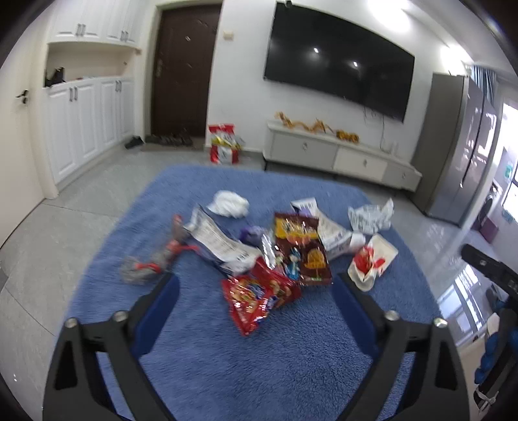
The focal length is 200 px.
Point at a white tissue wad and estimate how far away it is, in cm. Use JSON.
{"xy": [228, 202], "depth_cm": 35.2}
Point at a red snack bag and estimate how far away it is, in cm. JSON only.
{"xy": [259, 296], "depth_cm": 20.7}
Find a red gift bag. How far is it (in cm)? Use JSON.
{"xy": [223, 147], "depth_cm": 167.7}
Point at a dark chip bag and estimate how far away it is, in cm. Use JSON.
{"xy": [302, 247], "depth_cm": 25.6}
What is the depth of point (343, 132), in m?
1.624
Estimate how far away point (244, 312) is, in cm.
19.8
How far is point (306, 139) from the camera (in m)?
1.542
